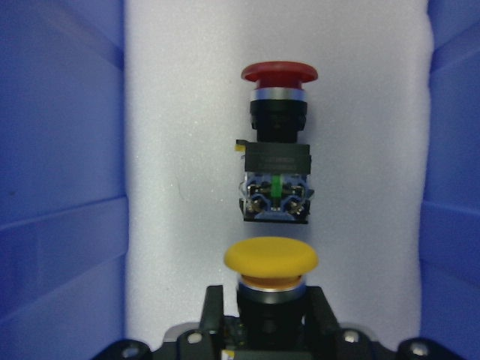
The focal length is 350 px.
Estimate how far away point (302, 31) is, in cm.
21.5
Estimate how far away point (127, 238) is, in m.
0.225
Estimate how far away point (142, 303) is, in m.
0.227
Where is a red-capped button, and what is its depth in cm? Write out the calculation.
Pixel: (271, 74)
Edges: (241, 74), (317, 75)
Apparent size = √((317 - 241)² + (75 - 74)²) = 76 px
True size ≈ 4.0 cm
Distance from the camera = focal length · true size / apparent size = 350 · 4.0 / 76 = 18.4 cm
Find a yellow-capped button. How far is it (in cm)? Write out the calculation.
Pixel: (267, 256)
Edges: (224, 258), (317, 258)
Apparent size = 317 - 224 = 93 px
True size ≈ 3.9 cm
Distance from the camera = focal length · true size / apparent size = 350 · 3.9 / 93 = 14.7 cm
